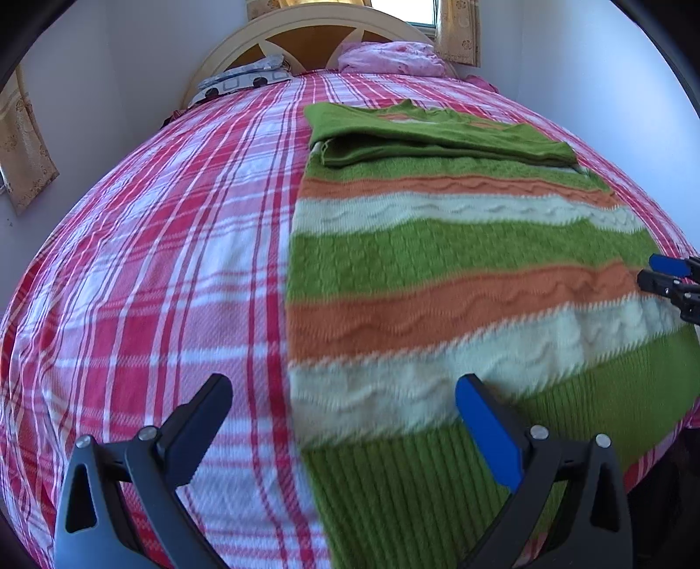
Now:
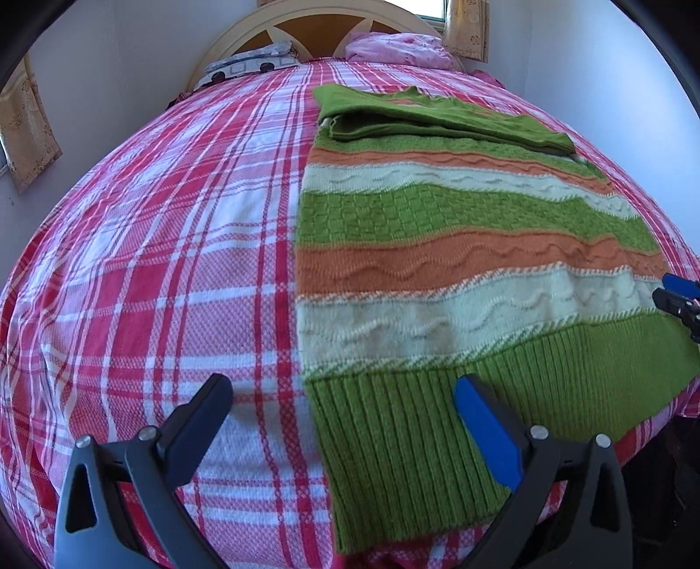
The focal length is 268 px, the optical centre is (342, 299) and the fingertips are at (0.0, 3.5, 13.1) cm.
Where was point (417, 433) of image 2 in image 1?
[413, 497]
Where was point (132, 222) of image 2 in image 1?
[123, 261]
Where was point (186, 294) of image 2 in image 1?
[178, 352]
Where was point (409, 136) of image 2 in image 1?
[405, 158]
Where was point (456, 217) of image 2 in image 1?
[457, 259]
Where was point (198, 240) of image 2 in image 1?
[187, 290]
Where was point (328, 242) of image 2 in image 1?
[320, 297]
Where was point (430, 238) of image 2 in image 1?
[429, 287]
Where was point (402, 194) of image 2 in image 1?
[399, 233]
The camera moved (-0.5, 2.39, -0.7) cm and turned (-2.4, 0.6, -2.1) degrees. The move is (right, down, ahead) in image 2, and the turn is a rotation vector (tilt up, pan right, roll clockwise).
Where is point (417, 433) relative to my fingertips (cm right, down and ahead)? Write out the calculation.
In image 1: (413, 497)
Lens distortion: too large to triangulate
Depth: about 9.4 cm
Right of the camera: about 3.0 cm
Down from the camera: about 5.3 cm
From the fingertips = (right, down, depth) - fingertips = (3.0, 5.3, 9.4) - (0.0, 3.5, 13.1) = (3.0, 1.8, -3.7) cm
Between the fingers? maybe
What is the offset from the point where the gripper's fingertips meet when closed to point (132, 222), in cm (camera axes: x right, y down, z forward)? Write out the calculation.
In image 1: (123, 261)
Lens distortion: too large to triangulate
Depth: about 19.2 cm
Right of the camera: about -20.2 cm
Down from the camera: about -7.5 cm
From the fingertips = (right, down, depth) - fingertips = (-20.2, -7.5, 19.2) - (0.0, 3.5, 13.1) = (-20.2, -11.0, 6.1) cm
Between the fingers? no
